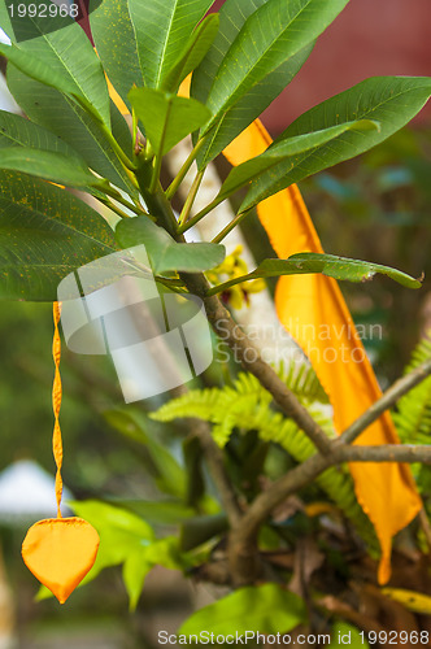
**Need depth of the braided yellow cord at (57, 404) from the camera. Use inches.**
Approximately 37.6 inches.

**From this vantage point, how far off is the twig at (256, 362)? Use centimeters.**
101.4 centimeters, roughly.

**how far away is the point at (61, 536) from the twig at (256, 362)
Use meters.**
It comes to 0.288 meters.

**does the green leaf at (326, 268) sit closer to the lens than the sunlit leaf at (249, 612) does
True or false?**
True

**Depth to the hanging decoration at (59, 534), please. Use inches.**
Approximately 35.3 inches.

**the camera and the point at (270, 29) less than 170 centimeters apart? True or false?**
True

